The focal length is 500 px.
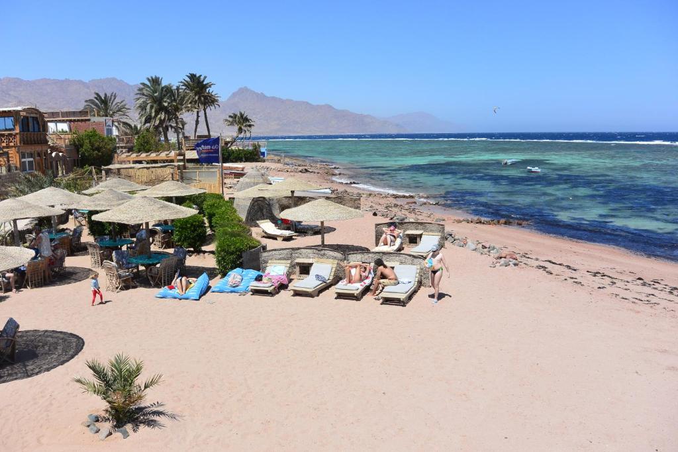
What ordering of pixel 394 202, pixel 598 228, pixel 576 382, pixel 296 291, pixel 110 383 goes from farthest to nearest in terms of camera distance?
pixel 394 202 → pixel 598 228 → pixel 296 291 → pixel 576 382 → pixel 110 383

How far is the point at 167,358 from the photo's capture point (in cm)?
772

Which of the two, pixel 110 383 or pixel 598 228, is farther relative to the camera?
pixel 598 228

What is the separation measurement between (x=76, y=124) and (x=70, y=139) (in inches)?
447

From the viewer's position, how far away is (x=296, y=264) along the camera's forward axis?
1197 centimetres

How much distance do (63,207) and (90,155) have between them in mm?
21825

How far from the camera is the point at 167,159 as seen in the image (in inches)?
1230

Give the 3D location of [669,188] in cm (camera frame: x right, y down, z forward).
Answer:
(2537, -285, 3869)

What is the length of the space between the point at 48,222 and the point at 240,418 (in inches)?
569

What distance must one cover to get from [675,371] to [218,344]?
7.07m

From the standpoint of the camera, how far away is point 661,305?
11.3 m

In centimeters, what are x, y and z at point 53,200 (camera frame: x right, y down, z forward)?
(-797, -70, 1407)

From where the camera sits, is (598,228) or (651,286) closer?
(651,286)

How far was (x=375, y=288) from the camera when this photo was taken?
1078 centimetres

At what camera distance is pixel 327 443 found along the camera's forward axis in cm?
574

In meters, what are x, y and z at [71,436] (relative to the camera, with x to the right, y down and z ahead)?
(-3.04, 2.39, 5.71)

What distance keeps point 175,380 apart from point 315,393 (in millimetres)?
2005

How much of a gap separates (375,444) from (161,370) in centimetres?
344

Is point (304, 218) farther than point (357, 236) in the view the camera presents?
No

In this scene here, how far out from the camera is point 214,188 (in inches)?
1006

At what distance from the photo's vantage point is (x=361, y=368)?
294 inches

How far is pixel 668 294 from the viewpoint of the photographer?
12320 mm

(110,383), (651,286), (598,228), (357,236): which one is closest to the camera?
(110,383)
